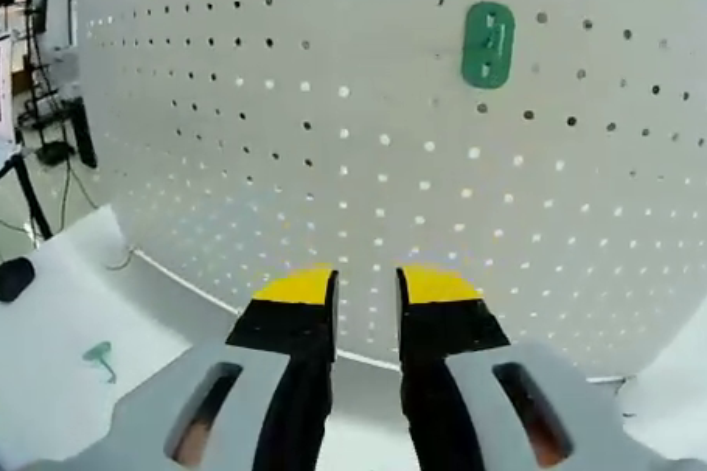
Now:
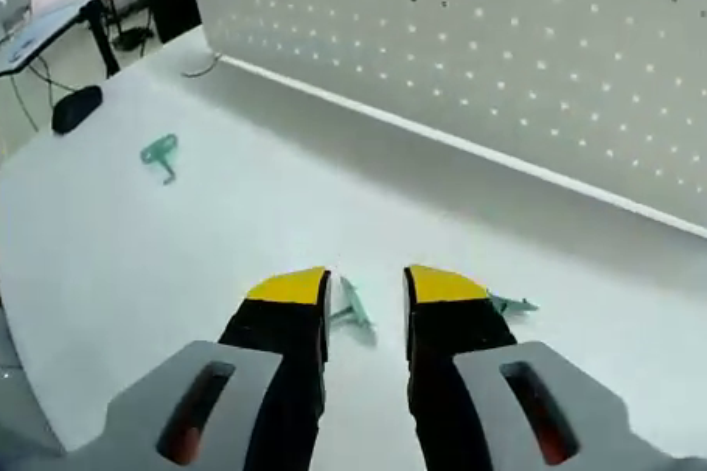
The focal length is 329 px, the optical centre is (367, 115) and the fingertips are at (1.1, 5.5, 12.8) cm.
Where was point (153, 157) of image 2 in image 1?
[93, 357]
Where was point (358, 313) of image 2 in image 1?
out of view
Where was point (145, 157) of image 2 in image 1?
[86, 358]
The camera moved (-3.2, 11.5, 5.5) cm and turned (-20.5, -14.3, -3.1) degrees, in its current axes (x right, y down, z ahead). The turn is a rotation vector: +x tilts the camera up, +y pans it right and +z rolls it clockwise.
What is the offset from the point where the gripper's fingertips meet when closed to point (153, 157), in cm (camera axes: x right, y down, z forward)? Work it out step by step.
Match in image 1: (93, 357)
Lens distortion: too large to triangulate
Estimated depth: about 27.3 cm
Right of the camera: about -21.1 cm
Down from the camera: about 4.1 cm
From the fingertips = (right, down, depth) - fingertips = (-21.1, 4.1, 27.3) - (1.1, 5.5, 12.8) = (-22.2, -1.4, 14.5) cm
If I closed now, would that point be between the fingertips? no
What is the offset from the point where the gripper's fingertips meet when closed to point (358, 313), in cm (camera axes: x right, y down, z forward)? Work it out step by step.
Match in image 1: out of view, so can't triangulate
Estimated depth: about 17.0 cm
Right of the camera: about -0.5 cm
Down from the camera: about 11.7 cm
From the fingertips = (right, down, depth) - fingertips = (-0.5, 11.7, 17.0) - (1.1, 5.5, 12.8) = (-1.6, 6.2, 4.2) cm
If I closed now, would that point be between the fingertips? no
